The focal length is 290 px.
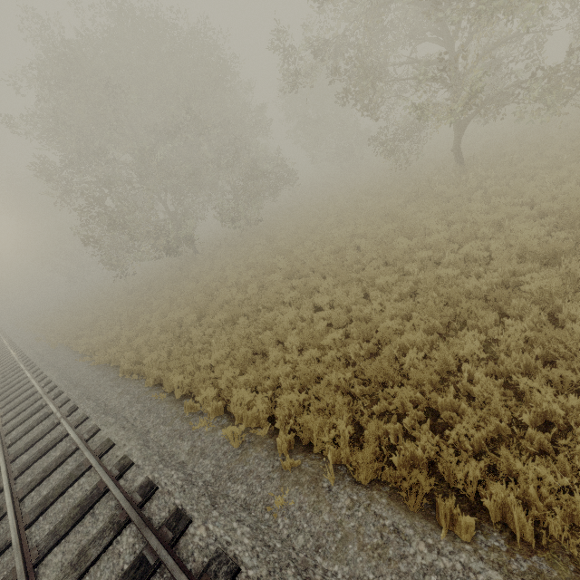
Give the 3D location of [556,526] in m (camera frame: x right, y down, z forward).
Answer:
(3.02, 2.67, 3.28)

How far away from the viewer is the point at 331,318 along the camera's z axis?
8805mm

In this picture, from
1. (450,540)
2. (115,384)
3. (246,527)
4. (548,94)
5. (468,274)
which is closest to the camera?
(450,540)

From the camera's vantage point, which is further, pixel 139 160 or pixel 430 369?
pixel 139 160

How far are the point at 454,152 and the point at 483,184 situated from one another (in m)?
4.01

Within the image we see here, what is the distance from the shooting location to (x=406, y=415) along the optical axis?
531 cm

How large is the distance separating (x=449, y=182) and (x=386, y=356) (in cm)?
1224

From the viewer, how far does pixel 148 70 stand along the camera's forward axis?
20.9 metres

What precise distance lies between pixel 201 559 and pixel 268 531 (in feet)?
3.24

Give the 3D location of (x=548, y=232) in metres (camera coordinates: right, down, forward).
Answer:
(7.15, -1.59, 8.02)

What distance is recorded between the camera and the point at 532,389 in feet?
14.4

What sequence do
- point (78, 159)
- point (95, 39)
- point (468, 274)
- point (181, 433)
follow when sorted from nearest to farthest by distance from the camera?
point (181, 433)
point (468, 274)
point (78, 159)
point (95, 39)

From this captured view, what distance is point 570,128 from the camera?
1402cm

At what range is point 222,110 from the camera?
24.8 metres

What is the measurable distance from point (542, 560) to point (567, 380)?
2.49 meters

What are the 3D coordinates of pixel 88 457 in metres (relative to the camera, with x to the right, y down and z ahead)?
(-4.62, 3.83, 6.64)

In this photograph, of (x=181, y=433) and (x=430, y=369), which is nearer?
(x=430, y=369)

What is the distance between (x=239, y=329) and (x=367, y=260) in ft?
17.4

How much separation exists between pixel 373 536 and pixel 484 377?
3.01 meters

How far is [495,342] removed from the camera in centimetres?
587

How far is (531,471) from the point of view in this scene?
11.6 ft

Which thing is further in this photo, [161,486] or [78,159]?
[78,159]

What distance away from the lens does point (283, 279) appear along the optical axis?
13.3 m
